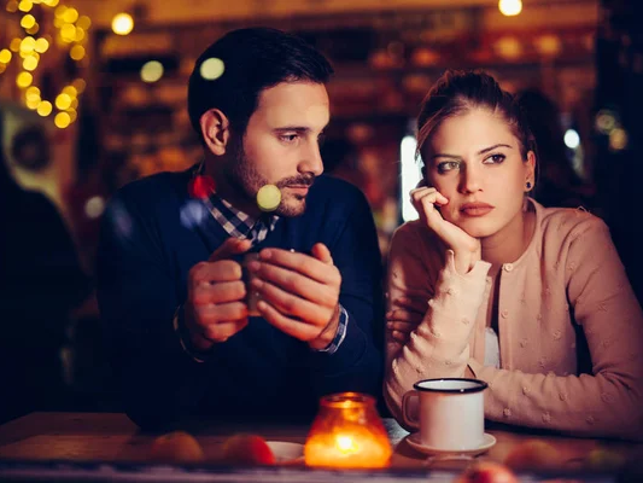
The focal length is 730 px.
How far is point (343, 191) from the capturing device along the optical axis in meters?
1.54

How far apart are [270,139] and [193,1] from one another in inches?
154

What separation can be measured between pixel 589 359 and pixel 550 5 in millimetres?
3904

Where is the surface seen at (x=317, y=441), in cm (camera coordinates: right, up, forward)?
(-1, -28, 104)

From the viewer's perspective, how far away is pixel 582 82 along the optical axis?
180 inches

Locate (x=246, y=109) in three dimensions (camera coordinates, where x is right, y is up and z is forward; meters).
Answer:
(-0.14, 0.25, 1.40)

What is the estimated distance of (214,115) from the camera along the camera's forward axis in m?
1.44

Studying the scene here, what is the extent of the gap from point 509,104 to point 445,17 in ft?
12.5

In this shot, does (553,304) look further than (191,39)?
No

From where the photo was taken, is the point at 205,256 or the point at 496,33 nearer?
the point at 205,256

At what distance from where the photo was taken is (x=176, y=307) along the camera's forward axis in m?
1.38

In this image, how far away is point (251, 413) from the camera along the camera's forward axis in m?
1.48

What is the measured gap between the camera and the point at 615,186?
2025 millimetres

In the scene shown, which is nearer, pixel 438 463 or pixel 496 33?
pixel 438 463

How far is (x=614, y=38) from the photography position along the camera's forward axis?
2.10 meters

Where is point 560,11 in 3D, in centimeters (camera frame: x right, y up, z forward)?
(153, 147, 467)

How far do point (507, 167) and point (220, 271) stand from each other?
0.55 metres

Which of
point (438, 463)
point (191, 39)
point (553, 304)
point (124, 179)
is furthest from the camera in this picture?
point (191, 39)

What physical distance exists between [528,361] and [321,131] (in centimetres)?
56

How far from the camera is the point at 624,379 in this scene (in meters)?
1.22

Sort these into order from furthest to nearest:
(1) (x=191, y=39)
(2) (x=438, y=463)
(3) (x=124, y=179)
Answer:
1. (1) (x=191, y=39)
2. (3) (x=124, y=179)
3. (2) (x=438, y=463)

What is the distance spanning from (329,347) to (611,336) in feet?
1.58

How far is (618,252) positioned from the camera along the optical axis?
1.42m
